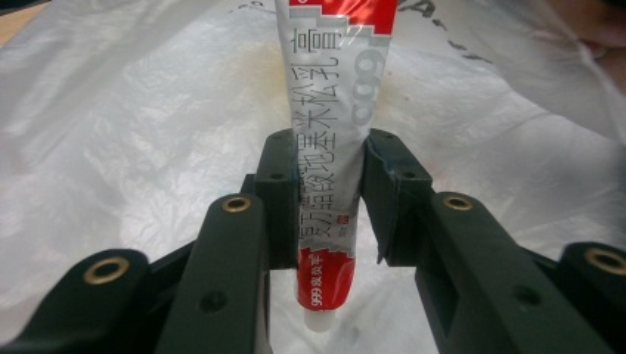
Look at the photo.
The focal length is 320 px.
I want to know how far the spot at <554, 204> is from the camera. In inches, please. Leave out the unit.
9.1
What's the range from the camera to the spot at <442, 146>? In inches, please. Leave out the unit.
10.1
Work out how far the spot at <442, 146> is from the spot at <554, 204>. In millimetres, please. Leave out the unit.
88
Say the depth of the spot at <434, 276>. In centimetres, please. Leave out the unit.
7.3
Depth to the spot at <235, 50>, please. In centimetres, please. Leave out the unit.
30.5
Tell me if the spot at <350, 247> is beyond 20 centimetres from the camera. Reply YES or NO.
NO
